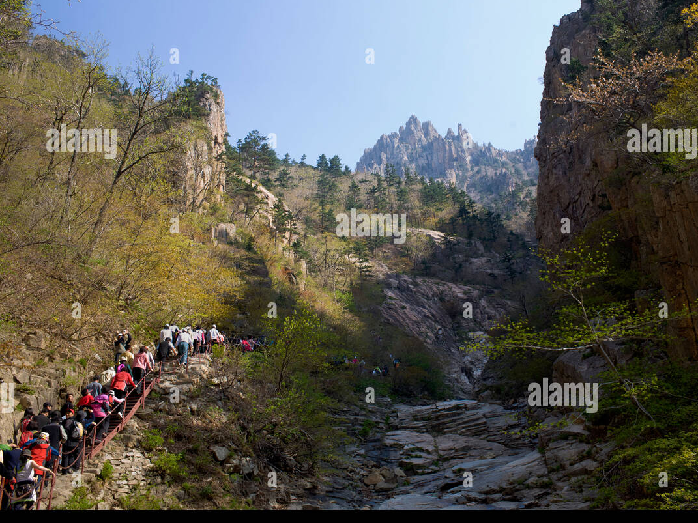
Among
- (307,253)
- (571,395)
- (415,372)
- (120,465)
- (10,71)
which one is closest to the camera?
(120,465)

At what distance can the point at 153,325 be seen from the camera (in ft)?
71.3

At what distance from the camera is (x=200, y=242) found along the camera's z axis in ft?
117

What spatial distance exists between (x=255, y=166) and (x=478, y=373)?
45.9m

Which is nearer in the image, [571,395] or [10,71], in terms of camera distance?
[571,395]

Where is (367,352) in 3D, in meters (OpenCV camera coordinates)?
(2.00, 9.25, 44.00)

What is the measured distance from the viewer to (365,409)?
32986mm

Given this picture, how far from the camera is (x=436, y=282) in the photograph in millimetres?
72547

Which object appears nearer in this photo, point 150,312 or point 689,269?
point 689,269

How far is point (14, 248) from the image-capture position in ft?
42.3

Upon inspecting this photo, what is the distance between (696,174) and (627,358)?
7771 millimetres

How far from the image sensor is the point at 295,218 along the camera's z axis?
62981 mm

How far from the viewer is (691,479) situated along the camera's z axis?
346 inches

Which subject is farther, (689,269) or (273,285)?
(273,285)

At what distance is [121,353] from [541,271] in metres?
15.0

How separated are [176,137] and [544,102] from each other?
38.2 metres

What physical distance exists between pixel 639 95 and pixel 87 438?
26301 millimetres

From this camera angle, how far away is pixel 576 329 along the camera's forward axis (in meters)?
15.4

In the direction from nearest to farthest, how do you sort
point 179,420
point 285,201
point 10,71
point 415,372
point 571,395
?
point 179,420
point 571,395
point 10,71
point 415,372
point 285,201

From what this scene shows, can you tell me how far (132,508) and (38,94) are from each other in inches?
914

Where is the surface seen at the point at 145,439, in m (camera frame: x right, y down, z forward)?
(-6.12, 5.37, 13.35)

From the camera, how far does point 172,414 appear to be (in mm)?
15075

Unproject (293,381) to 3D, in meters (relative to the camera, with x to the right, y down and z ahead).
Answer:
(-2.60, 5.69, 20.64)
